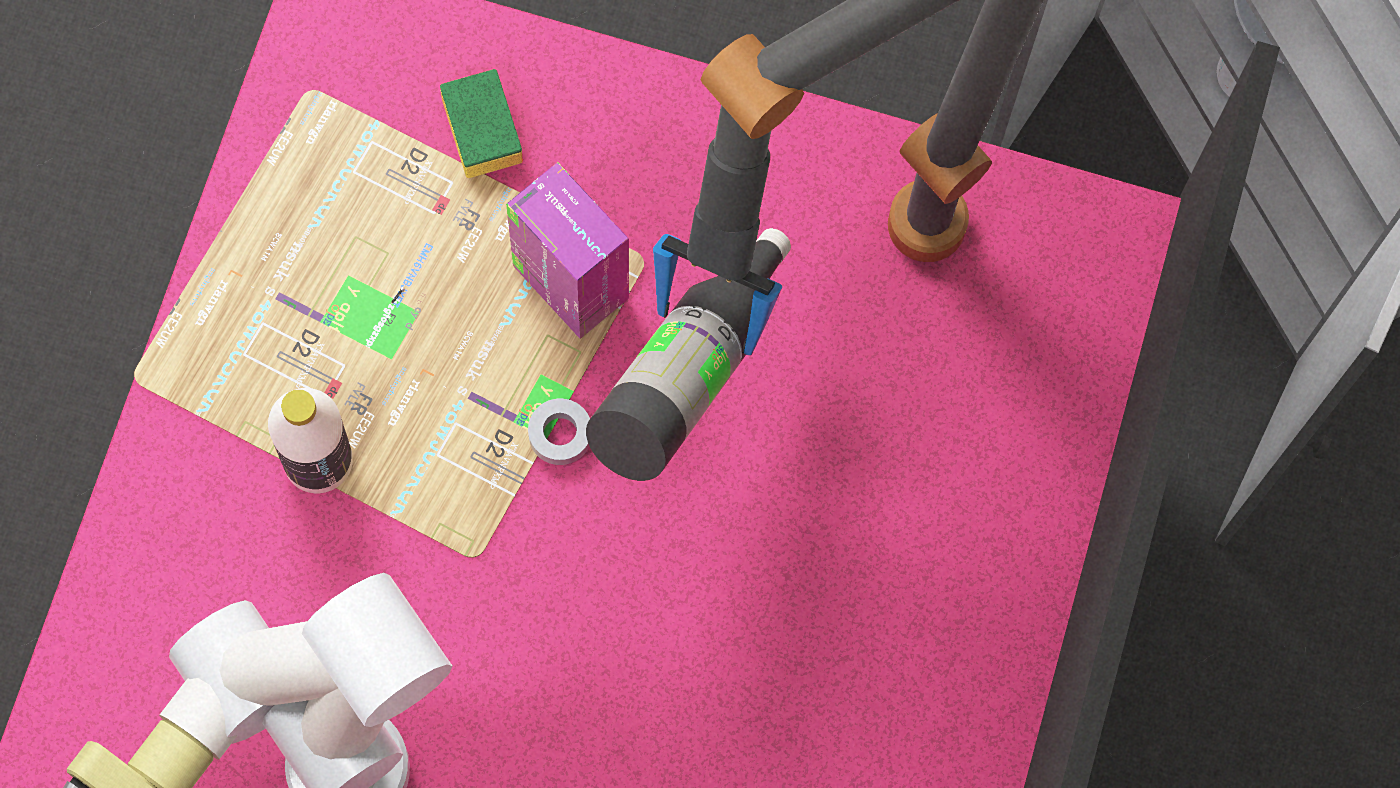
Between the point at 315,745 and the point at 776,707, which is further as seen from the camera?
the point at 776,707

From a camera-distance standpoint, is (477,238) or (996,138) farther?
(996,138)

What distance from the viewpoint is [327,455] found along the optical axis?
275.1 centimetres

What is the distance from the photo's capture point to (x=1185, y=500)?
12.095 feet

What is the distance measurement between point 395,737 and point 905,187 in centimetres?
71.5

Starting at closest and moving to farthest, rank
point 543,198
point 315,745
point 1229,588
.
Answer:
point 315,745
point 543,198
point 1229,588

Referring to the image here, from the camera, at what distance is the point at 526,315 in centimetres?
290.8

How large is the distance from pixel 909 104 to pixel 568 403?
110.2cm

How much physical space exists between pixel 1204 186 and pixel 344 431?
0.810 metres

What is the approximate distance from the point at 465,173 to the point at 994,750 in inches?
29.44

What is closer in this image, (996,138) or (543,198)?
(543,198)

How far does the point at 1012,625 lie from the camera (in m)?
2.835

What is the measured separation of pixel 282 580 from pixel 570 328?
1.189 ft

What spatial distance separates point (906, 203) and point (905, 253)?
0.049 meters

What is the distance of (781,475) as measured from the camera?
9.420ft

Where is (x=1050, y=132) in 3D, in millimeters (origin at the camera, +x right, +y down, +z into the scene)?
(440, -329, 3819)

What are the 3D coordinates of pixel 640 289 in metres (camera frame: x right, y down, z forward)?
(-0.057, -0.100, 2.921)

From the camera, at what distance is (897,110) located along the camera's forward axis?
3823mm

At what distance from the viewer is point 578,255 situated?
274.3 centimetres

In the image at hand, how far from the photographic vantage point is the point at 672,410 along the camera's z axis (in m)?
2.575

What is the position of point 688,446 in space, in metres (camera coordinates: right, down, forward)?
(-0.011, 0.050, 2.877)

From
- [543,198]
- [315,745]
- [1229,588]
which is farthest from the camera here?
[1229,588]

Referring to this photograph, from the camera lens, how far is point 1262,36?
3.501m
